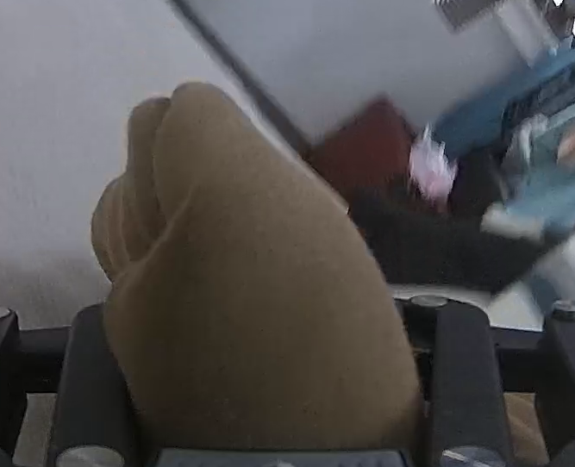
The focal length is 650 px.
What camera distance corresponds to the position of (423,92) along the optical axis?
8.501ft

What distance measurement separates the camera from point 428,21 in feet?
7.861

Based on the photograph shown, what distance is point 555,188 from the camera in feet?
5.287

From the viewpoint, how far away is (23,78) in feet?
1.571

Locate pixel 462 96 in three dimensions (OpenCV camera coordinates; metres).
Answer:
(0.743, -0.566, 2.601)

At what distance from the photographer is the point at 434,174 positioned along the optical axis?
2147mm

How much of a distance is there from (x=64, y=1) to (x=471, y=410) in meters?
0.609

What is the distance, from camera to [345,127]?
2.552m

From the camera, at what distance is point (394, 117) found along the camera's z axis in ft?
8.125

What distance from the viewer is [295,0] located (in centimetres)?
234.4

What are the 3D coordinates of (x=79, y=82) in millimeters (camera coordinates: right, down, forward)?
(-185, -131, 539)

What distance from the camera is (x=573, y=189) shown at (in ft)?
5.131

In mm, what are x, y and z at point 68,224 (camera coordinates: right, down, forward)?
(-159, -3, 452)
